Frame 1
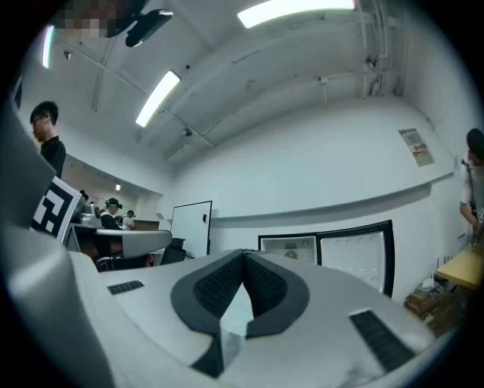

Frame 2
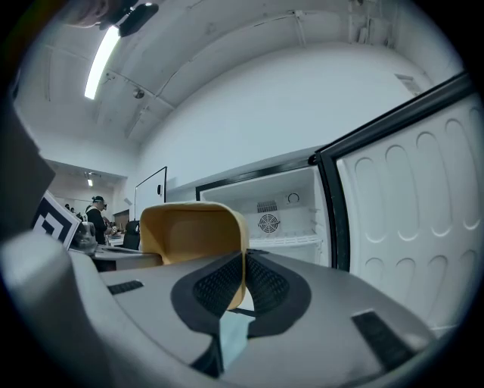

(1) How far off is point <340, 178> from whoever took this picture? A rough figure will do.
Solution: 0.2 meters
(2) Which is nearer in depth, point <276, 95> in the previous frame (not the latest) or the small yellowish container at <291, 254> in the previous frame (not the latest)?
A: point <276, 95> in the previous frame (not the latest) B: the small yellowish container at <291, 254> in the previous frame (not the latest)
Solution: B
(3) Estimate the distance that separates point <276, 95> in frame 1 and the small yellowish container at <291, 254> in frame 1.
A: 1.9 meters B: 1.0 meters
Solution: A
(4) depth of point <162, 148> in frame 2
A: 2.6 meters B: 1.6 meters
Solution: B
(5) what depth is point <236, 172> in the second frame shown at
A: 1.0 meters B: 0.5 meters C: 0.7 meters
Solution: A
